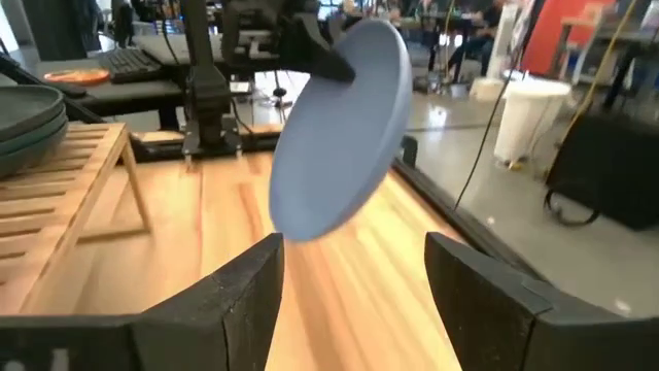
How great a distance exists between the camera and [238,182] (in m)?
0.655

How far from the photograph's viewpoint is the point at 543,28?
4.416 metres

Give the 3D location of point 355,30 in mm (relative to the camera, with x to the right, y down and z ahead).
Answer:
(24, -137, 292)

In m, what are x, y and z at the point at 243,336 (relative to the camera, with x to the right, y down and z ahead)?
(-0.017, 0.031, 0.068)

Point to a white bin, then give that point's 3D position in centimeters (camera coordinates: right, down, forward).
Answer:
(530, 117), at (161.1, -54.3, 262.8)

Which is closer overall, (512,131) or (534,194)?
(534,194)

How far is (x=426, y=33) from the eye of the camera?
15.724 ft

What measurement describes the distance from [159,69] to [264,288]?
112.3 cm

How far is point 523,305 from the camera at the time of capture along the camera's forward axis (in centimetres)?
6.2

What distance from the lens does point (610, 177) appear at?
78.89 inches

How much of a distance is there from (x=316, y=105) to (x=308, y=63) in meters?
0.045

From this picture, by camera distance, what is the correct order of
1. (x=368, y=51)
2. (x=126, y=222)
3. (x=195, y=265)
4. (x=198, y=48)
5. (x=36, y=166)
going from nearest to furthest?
(x=368, y=51) < (x=36, y=166) < (x=195, y=265) < (x=126, y=222) < (x=198, y=48)

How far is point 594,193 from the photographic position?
2.082m

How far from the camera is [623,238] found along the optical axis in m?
1.955

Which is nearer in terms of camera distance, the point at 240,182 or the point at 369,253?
the point at 369,253

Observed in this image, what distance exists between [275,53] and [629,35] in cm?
306.8

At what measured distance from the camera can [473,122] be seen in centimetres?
379.1

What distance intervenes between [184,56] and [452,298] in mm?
1116
